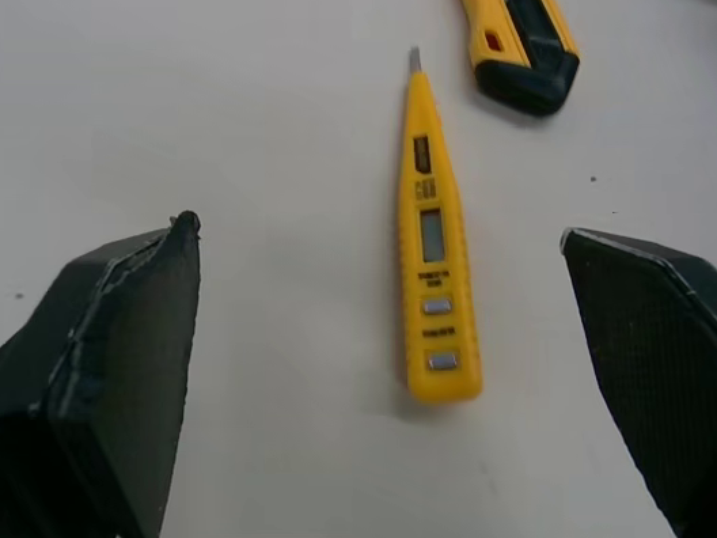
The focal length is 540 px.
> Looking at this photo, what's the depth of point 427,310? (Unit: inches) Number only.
5.9
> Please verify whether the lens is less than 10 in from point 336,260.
yep
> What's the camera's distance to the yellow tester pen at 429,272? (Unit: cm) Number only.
15.7
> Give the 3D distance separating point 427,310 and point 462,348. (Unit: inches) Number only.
0.6
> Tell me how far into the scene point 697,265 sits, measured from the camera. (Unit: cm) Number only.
7.1
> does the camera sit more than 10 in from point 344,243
nope
